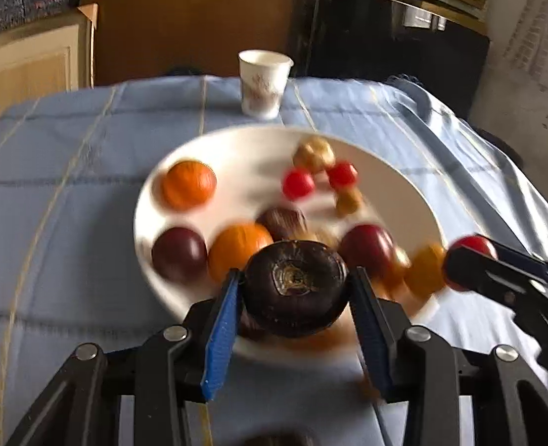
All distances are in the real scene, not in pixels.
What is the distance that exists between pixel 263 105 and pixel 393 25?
101.2 centimetres

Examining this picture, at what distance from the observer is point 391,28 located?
1.003 meters

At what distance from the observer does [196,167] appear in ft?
0.790

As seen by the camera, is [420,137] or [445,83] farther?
[445,83]

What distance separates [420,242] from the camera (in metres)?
0.246

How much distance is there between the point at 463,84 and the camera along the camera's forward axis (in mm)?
1219

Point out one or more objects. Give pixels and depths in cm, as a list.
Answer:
- tabletop (52, 222): 23.6 cm
- dark fruit (295, 288): 11.1 cm
- bowl (404, 192): 28.4 cm

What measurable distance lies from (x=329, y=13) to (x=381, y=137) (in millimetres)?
840

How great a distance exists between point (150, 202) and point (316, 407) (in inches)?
7.53

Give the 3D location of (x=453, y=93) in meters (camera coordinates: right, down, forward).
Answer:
(0.910, -0.649, 1.251)

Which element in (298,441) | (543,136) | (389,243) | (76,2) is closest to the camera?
(298,441)

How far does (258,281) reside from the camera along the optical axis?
0.367ft

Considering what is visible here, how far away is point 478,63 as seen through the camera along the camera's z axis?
44.90 inches

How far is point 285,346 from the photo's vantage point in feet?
0.519

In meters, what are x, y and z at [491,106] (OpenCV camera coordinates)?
(1.166, -0.613, 1.244)

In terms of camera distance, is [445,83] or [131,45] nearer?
[131,45]

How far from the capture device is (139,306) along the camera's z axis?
20.0cm

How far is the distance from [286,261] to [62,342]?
0.588 feet
